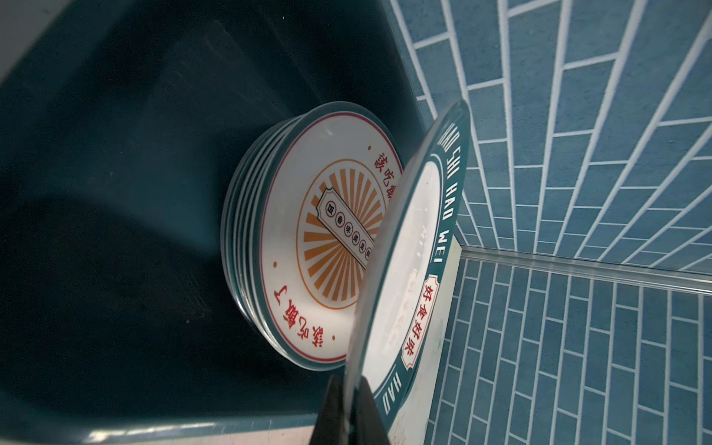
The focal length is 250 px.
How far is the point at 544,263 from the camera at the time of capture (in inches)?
26.49

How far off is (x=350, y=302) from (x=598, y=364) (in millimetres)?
720

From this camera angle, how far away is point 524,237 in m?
0.61

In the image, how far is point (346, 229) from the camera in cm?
19.8

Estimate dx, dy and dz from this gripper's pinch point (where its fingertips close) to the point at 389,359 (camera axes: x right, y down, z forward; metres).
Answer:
(0.031, 0.026, 0.081)

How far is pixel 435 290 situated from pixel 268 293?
14.5 cm

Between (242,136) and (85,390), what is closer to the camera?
(85,390)

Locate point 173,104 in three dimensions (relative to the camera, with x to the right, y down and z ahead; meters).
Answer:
(-0.097, -0.073, 0.140)

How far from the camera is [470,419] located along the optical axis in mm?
676

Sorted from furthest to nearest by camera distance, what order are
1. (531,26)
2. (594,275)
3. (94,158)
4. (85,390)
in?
(594,275), (531,26), (94,158), (85,390)

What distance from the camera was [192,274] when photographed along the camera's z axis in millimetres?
159

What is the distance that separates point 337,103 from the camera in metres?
0.16

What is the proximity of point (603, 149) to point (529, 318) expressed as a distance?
1.675ft

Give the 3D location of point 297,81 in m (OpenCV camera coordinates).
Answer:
(-0.040, -0.122, 0.202)

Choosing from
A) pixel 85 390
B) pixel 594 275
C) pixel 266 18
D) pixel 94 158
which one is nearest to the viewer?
pixel 85 390

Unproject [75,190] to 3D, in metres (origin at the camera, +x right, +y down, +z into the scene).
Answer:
(-0.122, -0.023, 0.112)

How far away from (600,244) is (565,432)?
0.41m

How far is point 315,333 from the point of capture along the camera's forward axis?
181 mm

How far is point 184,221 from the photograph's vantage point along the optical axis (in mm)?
152

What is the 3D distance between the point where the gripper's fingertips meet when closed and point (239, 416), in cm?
6.3

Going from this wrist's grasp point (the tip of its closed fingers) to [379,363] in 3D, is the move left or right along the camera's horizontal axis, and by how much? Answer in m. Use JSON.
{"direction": "right", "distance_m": 0.022}

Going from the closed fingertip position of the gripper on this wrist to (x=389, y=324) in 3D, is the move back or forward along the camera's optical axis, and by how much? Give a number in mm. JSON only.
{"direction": "forward", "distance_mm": 81}

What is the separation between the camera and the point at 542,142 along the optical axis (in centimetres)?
31.8

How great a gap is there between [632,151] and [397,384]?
374 mm

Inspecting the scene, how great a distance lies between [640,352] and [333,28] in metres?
0.84

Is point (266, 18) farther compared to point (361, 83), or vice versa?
point (361, 83)

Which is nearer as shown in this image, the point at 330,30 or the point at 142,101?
the point at 142,101
